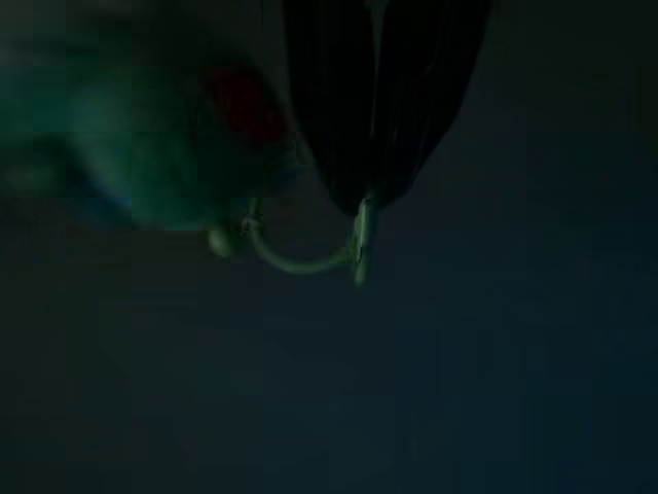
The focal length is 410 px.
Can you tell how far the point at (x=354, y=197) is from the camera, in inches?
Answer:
4 inches
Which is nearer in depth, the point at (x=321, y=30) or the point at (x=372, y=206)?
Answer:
The point at (x=321, y=30)
